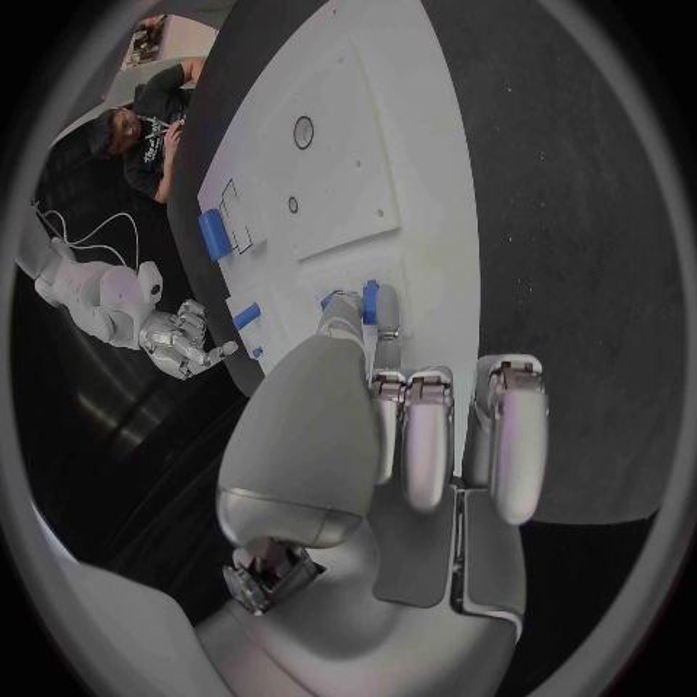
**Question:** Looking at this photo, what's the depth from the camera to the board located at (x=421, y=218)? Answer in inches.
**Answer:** 4.4 in

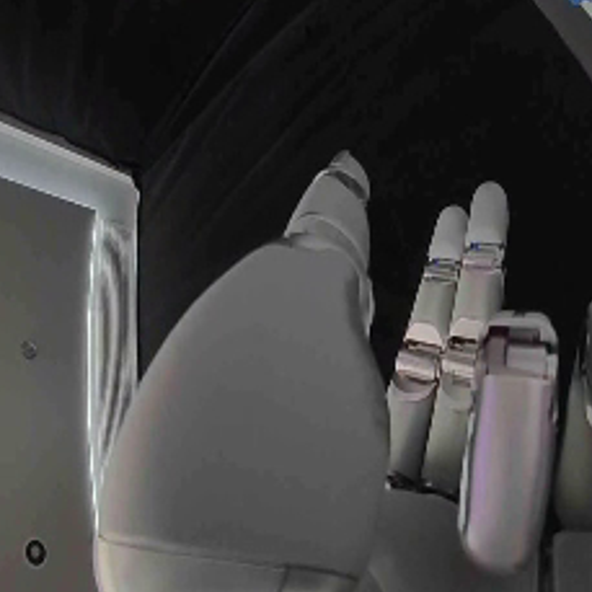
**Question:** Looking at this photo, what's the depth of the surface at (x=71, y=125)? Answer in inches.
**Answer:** 50.1 in

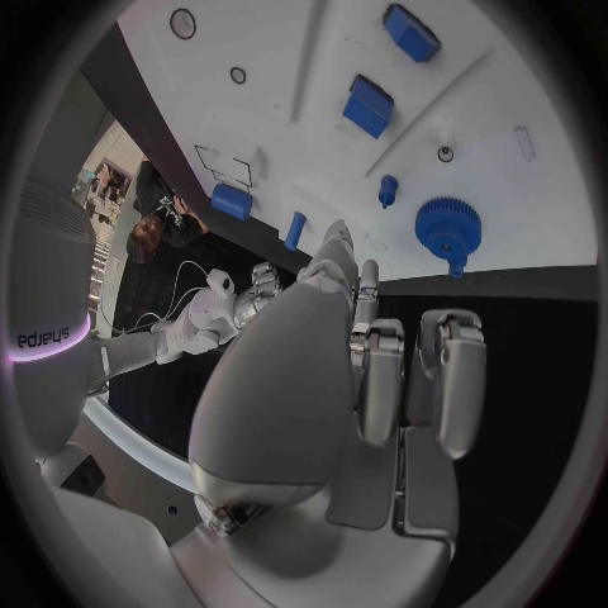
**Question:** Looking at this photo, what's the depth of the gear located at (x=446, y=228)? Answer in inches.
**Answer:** 4.0 in

